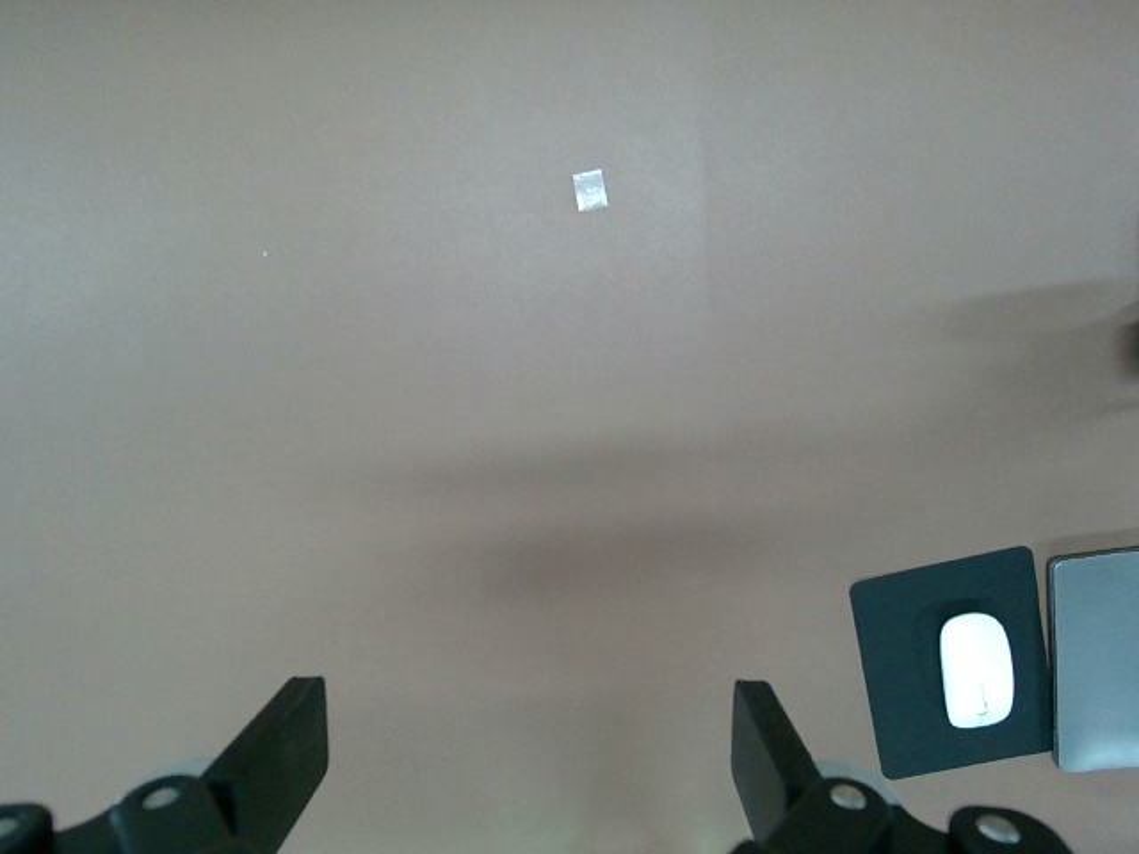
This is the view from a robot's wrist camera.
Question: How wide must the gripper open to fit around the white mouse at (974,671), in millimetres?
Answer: ~60 millimetres.

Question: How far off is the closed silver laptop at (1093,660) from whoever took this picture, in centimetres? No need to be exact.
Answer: ~61 centimetres.

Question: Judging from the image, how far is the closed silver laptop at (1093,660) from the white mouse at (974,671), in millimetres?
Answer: ~108 millimetres.

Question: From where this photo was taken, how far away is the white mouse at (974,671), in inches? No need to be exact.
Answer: ~24 inches.

